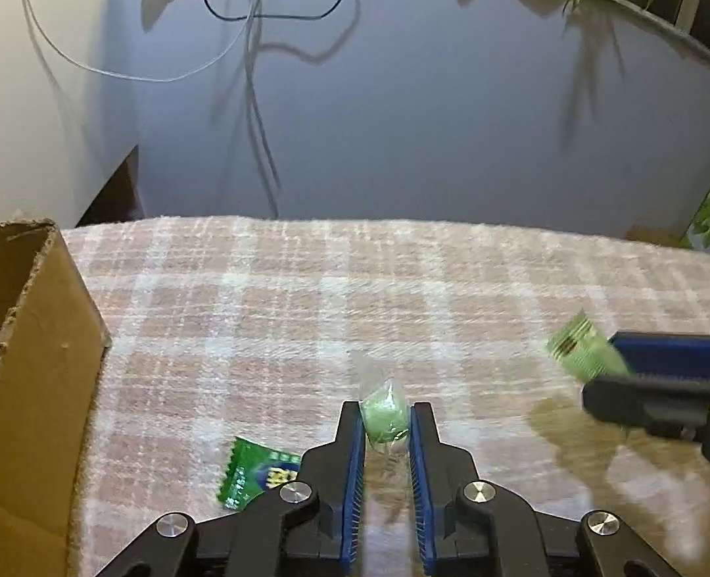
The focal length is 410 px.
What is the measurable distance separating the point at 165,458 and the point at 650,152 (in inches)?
33.14

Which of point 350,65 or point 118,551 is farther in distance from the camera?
point 350,65

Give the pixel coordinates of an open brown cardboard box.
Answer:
[33, 346]

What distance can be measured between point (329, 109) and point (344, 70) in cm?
6.5

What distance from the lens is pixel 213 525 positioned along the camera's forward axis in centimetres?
7.2

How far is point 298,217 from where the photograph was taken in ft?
2.270

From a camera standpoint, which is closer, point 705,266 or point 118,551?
point 118,551

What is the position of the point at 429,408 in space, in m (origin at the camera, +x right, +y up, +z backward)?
(0.021, -0.035, -0.112)

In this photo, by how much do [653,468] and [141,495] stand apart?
0.211 meters

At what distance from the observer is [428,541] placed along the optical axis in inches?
2.69

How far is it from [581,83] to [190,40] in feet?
1.957

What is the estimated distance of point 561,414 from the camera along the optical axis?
0.151 m

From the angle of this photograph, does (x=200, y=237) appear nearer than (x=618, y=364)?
No

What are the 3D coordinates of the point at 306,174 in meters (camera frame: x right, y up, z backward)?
(-0.081, 0.184, -0.634)

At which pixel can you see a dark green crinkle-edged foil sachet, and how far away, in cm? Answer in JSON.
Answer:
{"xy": [257, 472], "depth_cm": 12.3}

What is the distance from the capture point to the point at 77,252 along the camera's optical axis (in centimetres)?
19.6

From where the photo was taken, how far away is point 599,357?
0.123 m

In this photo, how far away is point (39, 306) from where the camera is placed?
10.3 centimetres

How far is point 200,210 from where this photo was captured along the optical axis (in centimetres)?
67.4

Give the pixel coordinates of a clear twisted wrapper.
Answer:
[383, 416]
